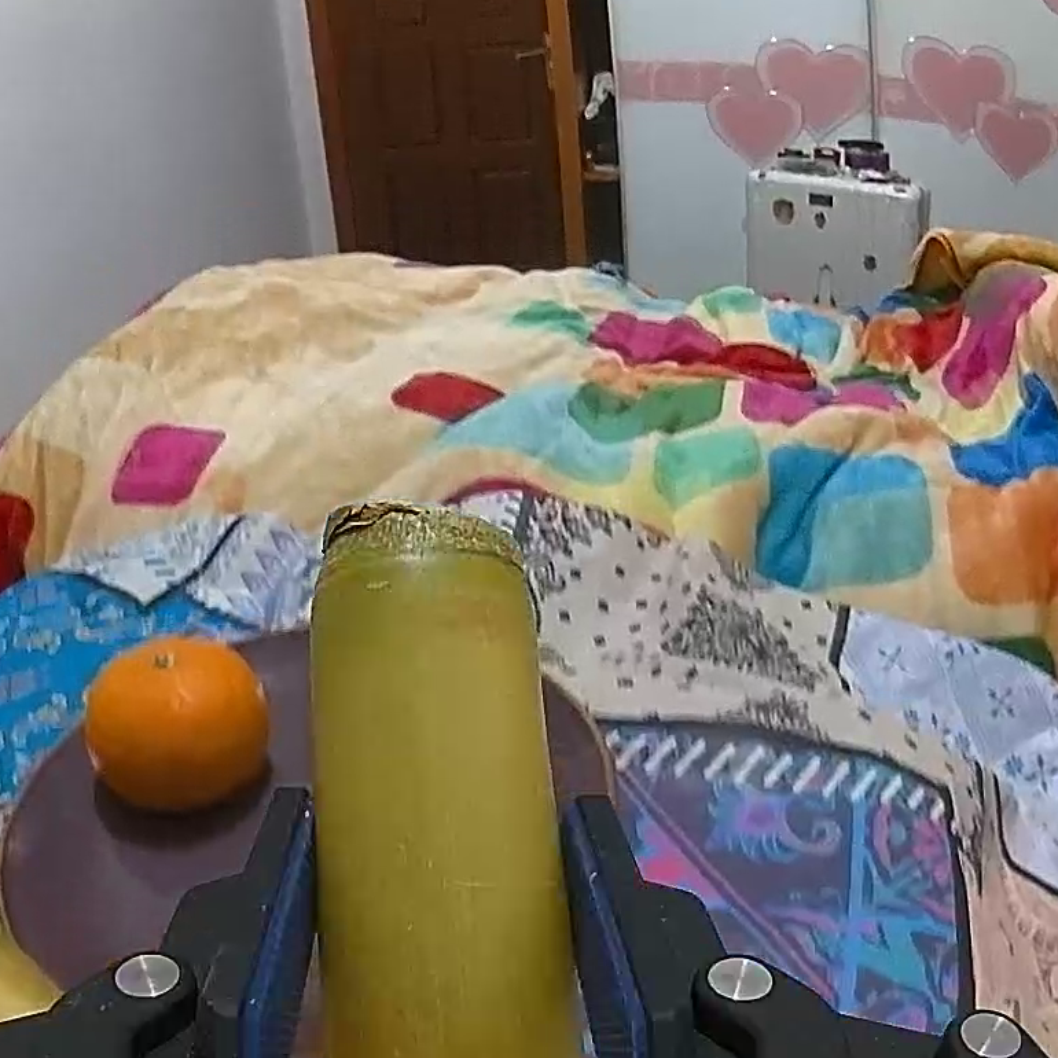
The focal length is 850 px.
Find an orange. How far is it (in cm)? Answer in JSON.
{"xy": [179, 709], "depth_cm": 25.5}
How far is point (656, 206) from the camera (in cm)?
180.3
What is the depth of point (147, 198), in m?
1.889
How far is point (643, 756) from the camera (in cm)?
27.5
